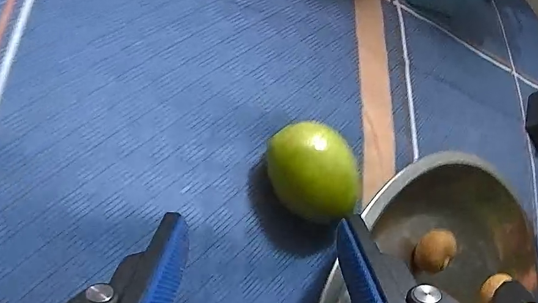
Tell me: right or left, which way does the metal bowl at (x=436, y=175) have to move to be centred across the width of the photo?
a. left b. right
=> a
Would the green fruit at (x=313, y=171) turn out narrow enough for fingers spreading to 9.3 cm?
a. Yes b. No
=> a
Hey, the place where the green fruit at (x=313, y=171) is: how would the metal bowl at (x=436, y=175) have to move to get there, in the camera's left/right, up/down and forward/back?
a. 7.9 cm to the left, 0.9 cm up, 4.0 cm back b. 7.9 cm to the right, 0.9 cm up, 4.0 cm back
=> a
